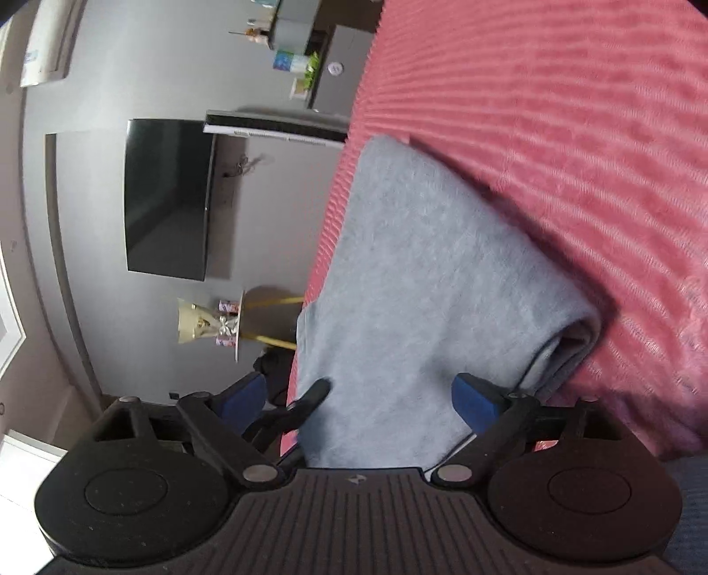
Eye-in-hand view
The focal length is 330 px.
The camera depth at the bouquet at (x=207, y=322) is 6 feet.
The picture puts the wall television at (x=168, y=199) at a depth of 6 feet.
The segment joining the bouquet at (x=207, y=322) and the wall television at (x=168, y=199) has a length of 3 feet.
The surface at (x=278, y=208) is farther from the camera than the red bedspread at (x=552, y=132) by 6 feet.
